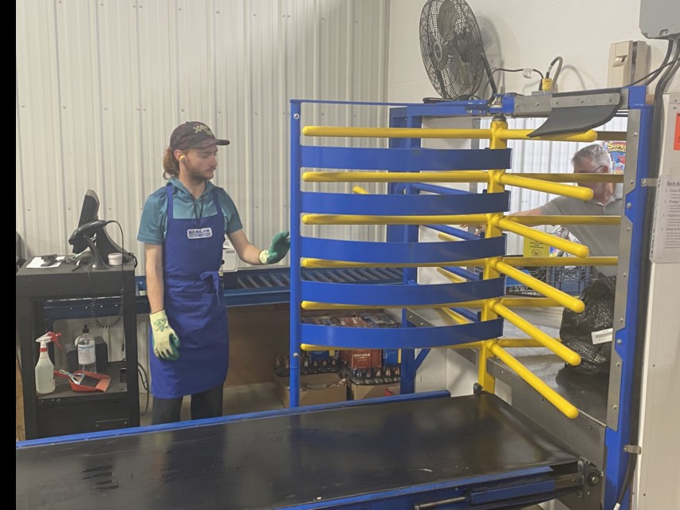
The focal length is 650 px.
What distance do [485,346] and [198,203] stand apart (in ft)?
5.90

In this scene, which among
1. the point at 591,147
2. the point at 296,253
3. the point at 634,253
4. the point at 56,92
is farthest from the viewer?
the point at 56,92

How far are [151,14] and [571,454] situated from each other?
3687mm

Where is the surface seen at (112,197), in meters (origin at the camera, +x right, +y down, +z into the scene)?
(-1.51, -0.38, 4.32)

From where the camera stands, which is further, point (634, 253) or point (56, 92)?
point (56, 92)

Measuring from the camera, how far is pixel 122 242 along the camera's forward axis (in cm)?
430

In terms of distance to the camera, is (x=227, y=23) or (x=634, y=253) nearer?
(x=634, y=253)

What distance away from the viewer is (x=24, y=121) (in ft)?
13.4

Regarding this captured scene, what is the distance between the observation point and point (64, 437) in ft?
6.83

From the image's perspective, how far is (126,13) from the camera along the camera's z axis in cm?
416

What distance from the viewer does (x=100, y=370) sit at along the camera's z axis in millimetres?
3968

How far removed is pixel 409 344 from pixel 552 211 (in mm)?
1375

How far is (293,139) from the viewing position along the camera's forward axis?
7.47ft

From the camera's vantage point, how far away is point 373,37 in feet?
15.5

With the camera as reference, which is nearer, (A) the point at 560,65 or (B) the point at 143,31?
(A) the point at 560,65

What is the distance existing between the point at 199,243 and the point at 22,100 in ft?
5.27

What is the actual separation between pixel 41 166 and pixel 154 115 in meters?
0.77

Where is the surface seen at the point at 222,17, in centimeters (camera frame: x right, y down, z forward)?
(-79, -159, 436)

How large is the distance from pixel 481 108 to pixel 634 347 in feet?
3.71

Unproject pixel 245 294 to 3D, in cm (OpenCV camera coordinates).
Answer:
(-61, 25, 416)

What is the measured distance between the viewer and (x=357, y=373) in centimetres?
431

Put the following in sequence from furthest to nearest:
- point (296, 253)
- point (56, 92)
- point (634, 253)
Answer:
point (56, 92) → point (296, 253) → point (634, 253)

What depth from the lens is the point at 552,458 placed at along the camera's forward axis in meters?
1.88
